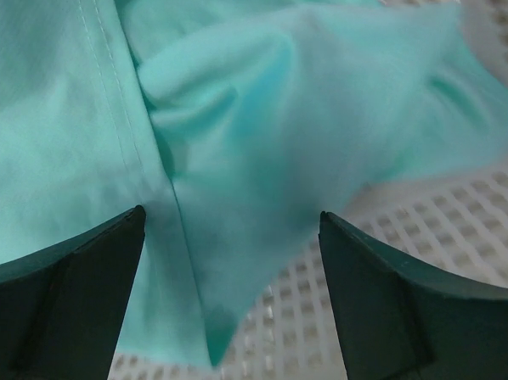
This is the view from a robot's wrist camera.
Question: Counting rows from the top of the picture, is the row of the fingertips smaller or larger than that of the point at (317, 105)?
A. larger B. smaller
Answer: A

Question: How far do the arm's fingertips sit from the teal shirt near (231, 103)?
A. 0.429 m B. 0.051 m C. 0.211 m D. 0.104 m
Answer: B

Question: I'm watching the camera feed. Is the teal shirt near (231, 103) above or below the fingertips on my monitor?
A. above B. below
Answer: A

